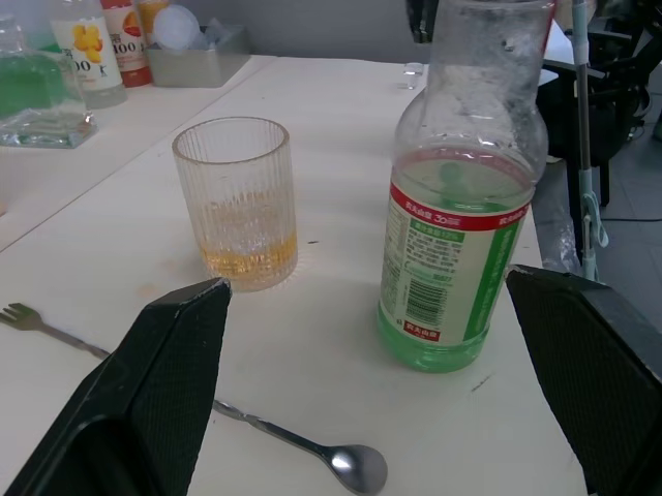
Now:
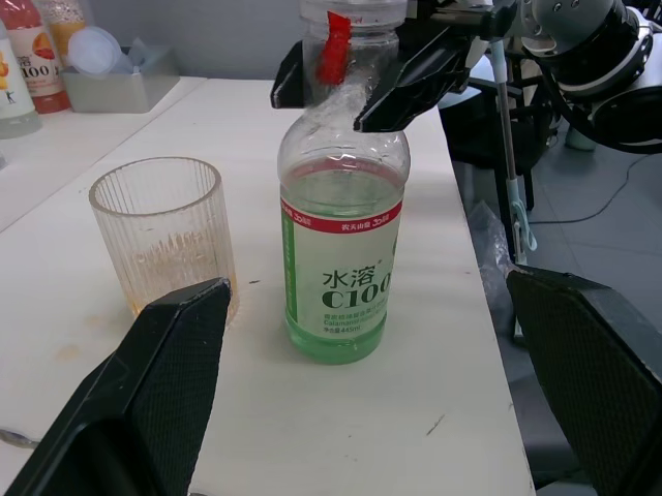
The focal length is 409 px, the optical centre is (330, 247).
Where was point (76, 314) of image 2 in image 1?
[153, 260]
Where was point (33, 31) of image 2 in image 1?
[124, 10]
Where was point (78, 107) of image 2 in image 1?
[159, 82]
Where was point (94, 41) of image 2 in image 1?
[176, 19]
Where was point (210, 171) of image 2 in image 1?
[279, 129]
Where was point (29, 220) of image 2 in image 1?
[115, 179]
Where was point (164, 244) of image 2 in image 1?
[236, 192]
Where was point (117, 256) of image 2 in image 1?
[193, 203]
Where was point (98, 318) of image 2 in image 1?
[172, 264]
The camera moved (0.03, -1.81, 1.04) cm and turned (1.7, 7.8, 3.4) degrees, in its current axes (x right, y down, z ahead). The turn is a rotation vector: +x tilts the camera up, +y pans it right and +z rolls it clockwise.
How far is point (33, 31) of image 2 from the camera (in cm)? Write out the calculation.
Match in image 1: (124, 10)
Lens distortion: small
Without the rotation = (124, 10) rotated by (-1.7, -7.8, -3.4) degrees = (38, 22)
Disparity in y = 22 − 31 = -9 px, too small to triangulate
Estimated depth ≈ 51.5 cm
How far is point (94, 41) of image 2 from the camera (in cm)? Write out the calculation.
Match in image 1: (176, 19)
Lens distortion: small
Without the rotation = (176, 19) rotated by (-1.7, -7.8, -3.4) degrees = (98, 32)
Disparity in y = 32 − 41 = -9 px, too small to triangulate
Estimated depth ≈ 51.0 cm
